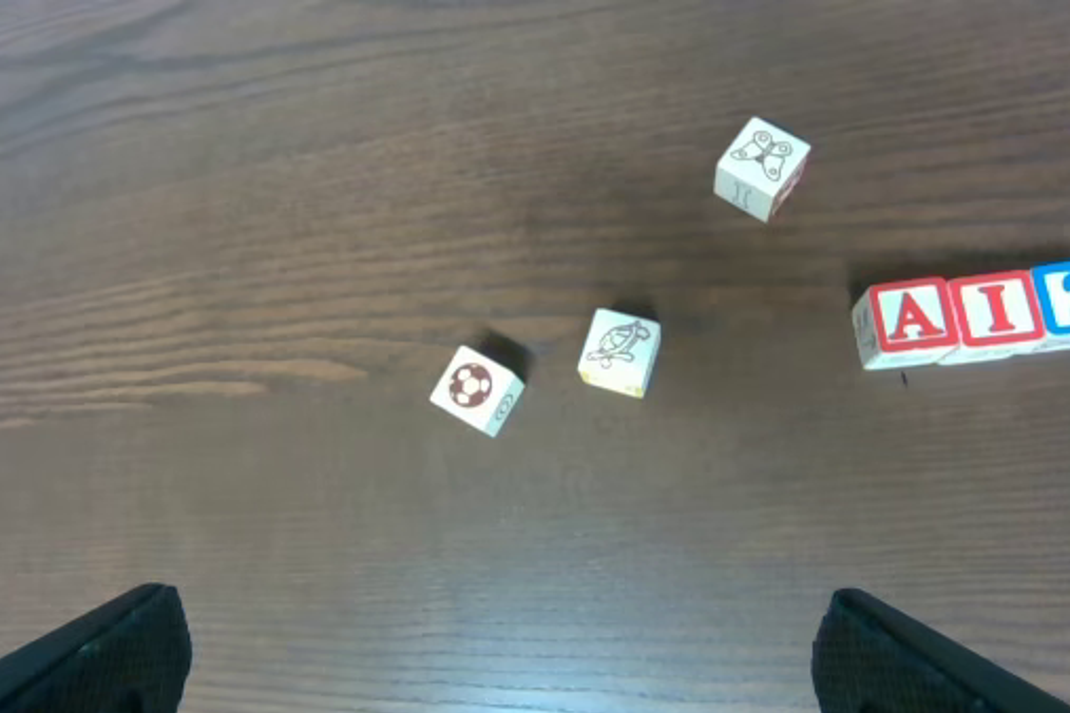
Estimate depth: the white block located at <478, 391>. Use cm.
Estimated at 31.6cm.
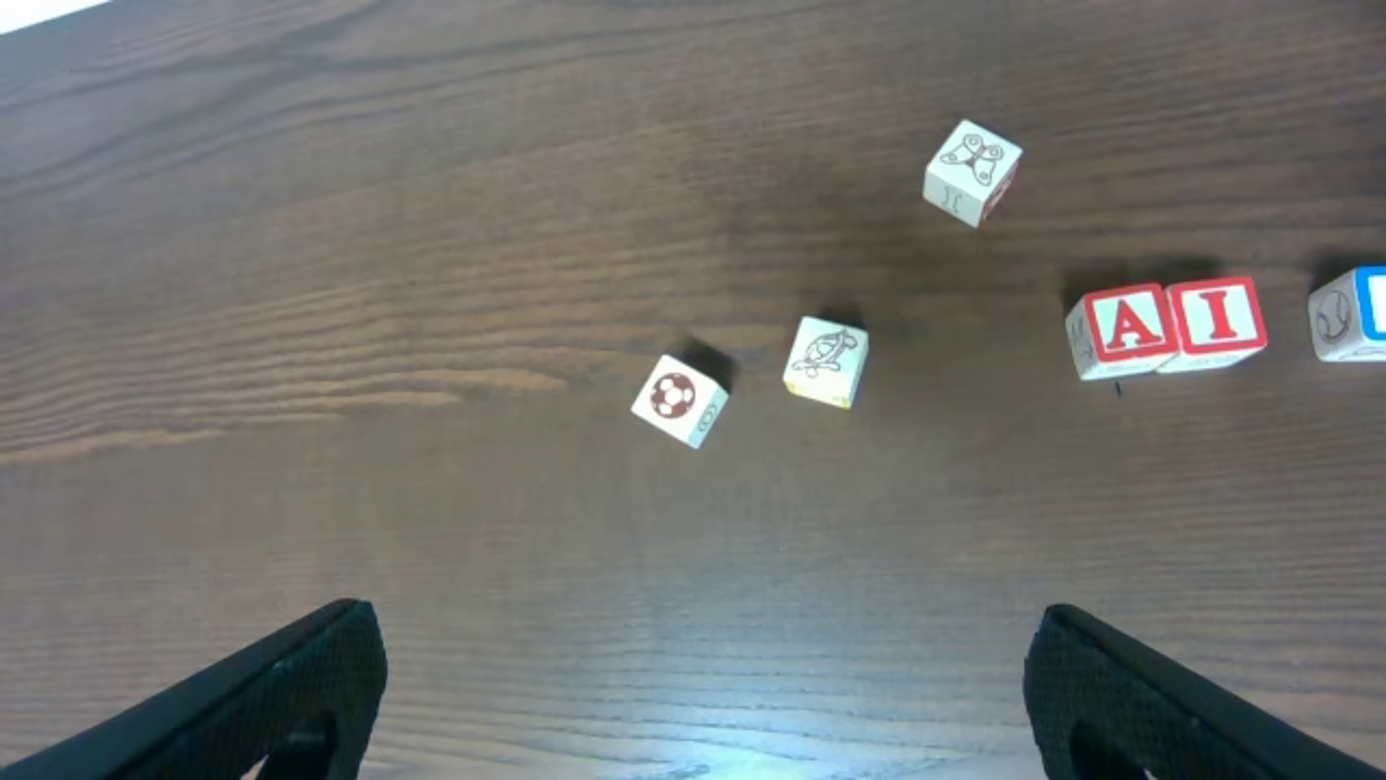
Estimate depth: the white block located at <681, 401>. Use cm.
Estimated at 31.5cm.
